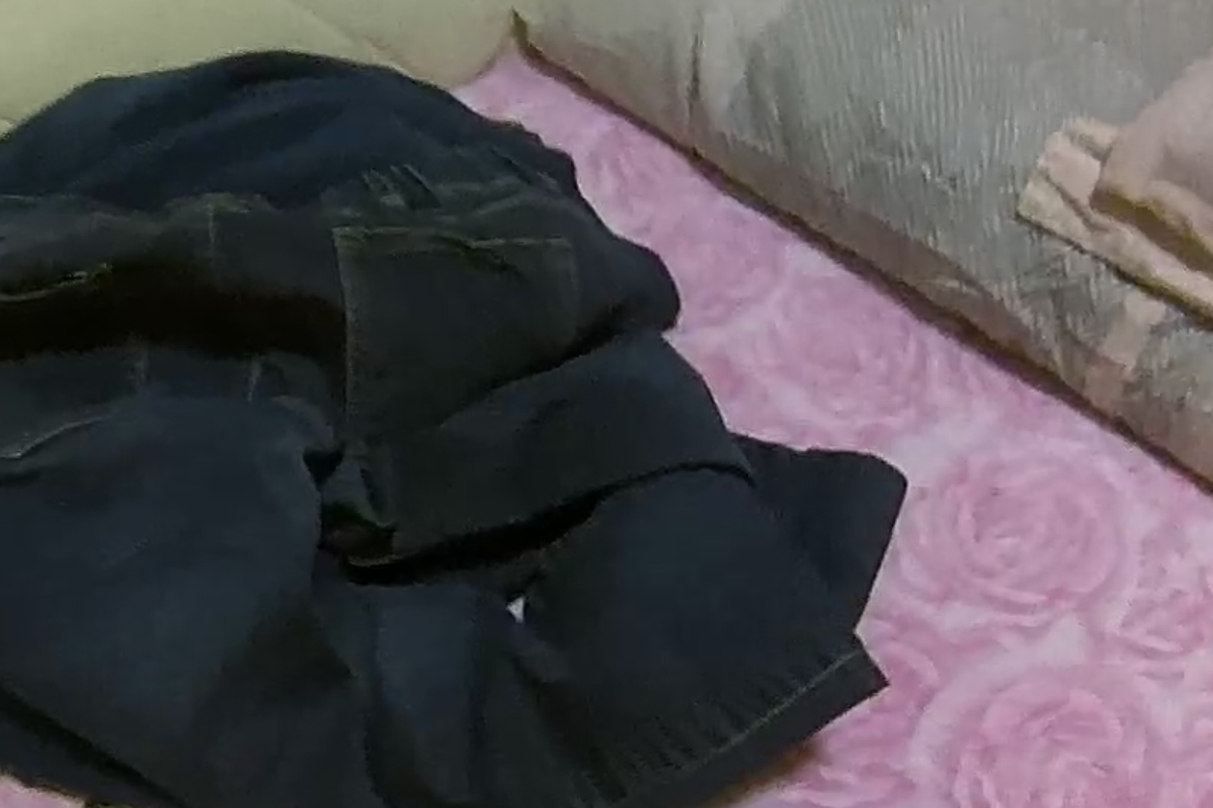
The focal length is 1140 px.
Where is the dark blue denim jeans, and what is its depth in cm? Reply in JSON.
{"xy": [259, 459], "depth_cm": 49.8}
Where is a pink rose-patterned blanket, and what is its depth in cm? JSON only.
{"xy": [1135, 705], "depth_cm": 47.0}
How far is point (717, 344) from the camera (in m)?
0.667
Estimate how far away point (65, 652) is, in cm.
48.8
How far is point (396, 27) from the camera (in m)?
0.791
